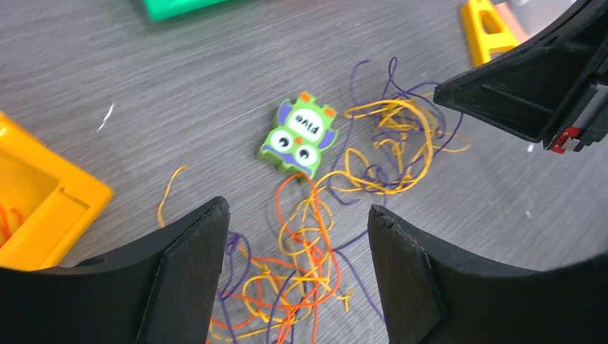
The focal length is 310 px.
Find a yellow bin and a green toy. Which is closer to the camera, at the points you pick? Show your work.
Yellow bin: at (54, 198), depth ≈ 16.8 cm
Green toy: at (302, 135), depth ≈ 25.6 cm
Compare the depths: 16.8 < 25.6
Answer: yellow bin
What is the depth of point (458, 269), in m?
0.068
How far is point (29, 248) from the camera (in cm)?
16.3
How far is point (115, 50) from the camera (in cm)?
24.2
